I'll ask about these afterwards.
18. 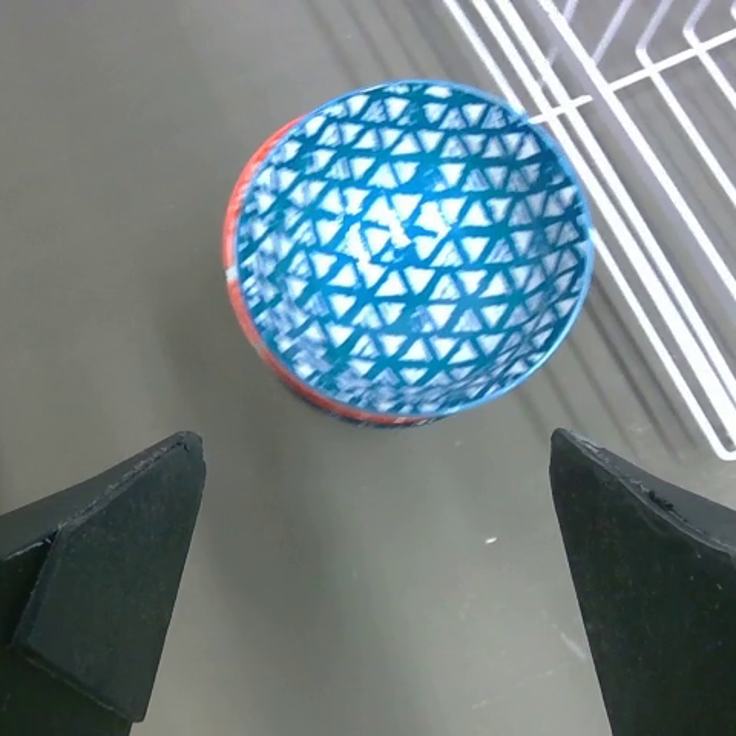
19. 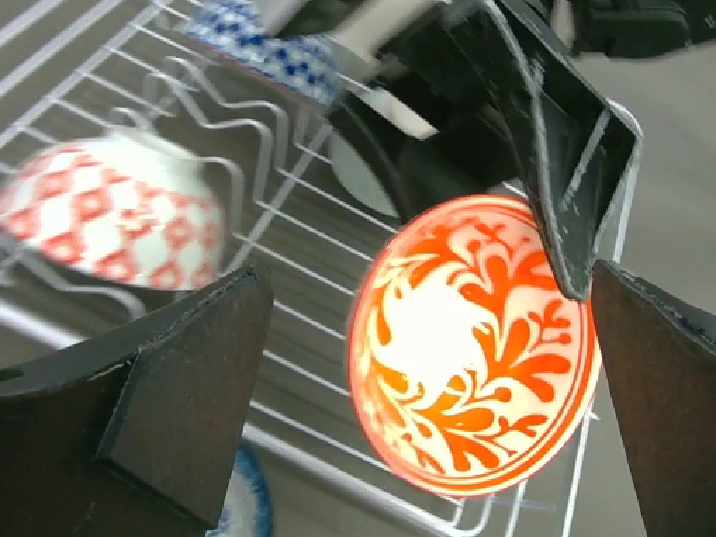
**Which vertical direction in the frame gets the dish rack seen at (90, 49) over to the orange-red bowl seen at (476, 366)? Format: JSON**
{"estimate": "down"}

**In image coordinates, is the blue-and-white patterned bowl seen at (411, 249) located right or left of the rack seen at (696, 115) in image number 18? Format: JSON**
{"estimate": "left"}

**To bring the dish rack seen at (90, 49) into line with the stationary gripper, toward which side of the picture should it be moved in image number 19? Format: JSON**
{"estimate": "right"}

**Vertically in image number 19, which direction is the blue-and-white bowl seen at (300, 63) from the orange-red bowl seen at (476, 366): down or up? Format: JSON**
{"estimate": "up"}

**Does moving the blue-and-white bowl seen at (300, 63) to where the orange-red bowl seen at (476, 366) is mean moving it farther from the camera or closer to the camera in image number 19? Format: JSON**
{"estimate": "closer"}

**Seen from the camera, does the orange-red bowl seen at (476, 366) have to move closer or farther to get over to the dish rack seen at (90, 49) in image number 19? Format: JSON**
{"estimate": "farther"}

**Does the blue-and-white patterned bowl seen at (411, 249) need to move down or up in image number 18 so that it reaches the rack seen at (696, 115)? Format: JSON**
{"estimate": "up"}

